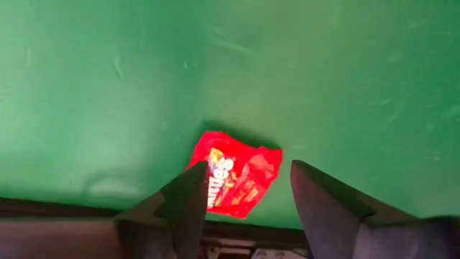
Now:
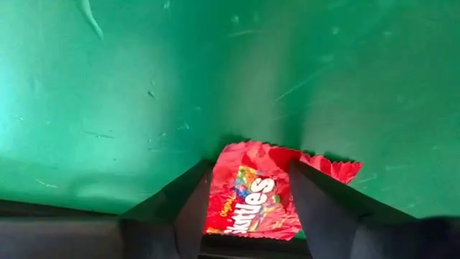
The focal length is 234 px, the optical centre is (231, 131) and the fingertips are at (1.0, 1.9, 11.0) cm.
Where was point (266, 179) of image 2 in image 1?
[228, 159]
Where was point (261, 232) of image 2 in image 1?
[224, 208]
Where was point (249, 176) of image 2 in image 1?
[217, 156]
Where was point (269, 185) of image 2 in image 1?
[230, 165]
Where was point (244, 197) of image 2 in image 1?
[213, 172]
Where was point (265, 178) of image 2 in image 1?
[228, 159]
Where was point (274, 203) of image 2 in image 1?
[233, 180]
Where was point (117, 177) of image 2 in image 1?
[123, 170]
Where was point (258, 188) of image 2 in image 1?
[223, 166]
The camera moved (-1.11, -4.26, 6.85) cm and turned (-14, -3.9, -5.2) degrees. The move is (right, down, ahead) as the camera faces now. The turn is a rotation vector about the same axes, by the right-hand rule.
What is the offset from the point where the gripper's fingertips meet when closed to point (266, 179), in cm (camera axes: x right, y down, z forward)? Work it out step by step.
Same point in image 1: (228, 159)
Lens distortion: small
Corrected for the turn = (228, 159) rotated by (14, 3.9, 5.2) degrees = (244, 102)
Parallax in y = 102 - 179 = -77 px
Pixels from centre = 102 - 131 = -29 px
Depth = (focal length · move down - pixels from centre · move ahead) / parallax = (234 · (-4.26) - (-29) · 6.85) / (-77) = (-996.84 - (-198.65)) / (-77) = -798.19 / (-77) = 10.4 cm
Right of the camera = (x - centre x) · depth / focal length = (266 - 231) · 10.4 / 234 = 1.6 cm
Down from the camera = (y - centre y) · depth / focal length = (179 - 131) · 10.4 / 234 = 2.1 cm
From the fingertips = (right, down, depth) - fingertips = (1.6, 2.1, 10.4) - (1.0, 1.9, 11.0) = (0.6, 0.2, -0.6) cm
Between the fingers? yes
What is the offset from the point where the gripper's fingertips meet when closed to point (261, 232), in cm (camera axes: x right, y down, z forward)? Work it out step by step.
Same point in image 1: (224, 208)
Lens distortion: small
Corrected for the turn = (224, 208) rotated by (14, 3.9, 5.2) degrees = (236, 148)
Parallax in y = 148 - 232 = -84 px
Pixels from centre = 148 - 131 = 17 px
Depth = (focal length · move down - pixels from centre · move ahead) / parallax = (234 · (-4.26) - 17 · 6.85) / (-84) = (-996.84 - 116.45) / (-84) = -1113.29 / (-84) = 13.3 cm
Right of the camera = (x - centre x) · depth / focal length = (261 - 231) · 13.3 / 234 = 1.7 cm
Down from the camera = (y - centre y) · depth / focal length = (232 - 131) · 13.3 / 234 = 5.7 cm
From the fingertips = (right, down, depth) - fingertips = (1.7, 5.7, 13.3) - (1.0, 1.9, 11.0) = (0.7, 3.8, 2.3) cm
Between the fingers? no
